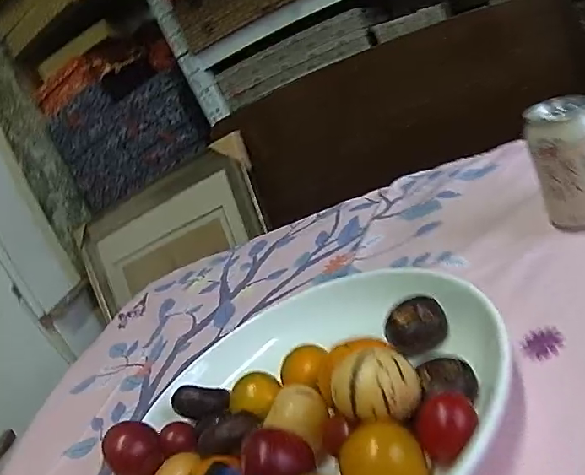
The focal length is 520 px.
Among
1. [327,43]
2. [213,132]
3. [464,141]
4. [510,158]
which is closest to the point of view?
[510,158]

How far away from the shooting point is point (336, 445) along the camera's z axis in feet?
0.80

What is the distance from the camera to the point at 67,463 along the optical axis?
42.9 cm

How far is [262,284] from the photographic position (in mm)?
545

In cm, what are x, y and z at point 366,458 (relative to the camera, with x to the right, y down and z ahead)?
(2.9, 9.3, 20.5)

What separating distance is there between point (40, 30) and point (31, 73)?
0.20 meters

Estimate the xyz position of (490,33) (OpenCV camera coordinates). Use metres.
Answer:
(0.387, -0.448, 0.988)

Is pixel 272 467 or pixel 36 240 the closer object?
pixel 272 467

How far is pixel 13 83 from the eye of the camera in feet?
4.91

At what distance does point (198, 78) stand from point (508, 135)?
770mm

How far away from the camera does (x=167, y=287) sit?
0.71 meters

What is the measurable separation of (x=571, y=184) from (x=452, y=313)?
0.14 metres

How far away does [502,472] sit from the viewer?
0.665ft

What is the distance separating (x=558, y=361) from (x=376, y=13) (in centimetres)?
110.5

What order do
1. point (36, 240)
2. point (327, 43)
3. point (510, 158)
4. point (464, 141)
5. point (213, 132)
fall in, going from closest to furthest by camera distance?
1. point (510, 158)
2. point (464, 141)
3. point (327, 43)
4. point (213, 132)
5. point (36, 240)

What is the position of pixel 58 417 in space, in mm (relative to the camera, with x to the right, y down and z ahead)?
(-278, 186, 529)

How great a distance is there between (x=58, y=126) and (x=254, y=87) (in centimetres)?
72.9

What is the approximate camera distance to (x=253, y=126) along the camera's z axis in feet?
4.10

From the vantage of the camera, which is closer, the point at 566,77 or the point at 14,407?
the point at 566,77

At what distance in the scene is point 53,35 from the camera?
146.4 cm

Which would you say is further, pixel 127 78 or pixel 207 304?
pixel 127 78

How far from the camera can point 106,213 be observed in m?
1.54

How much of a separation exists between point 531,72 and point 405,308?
887 mm
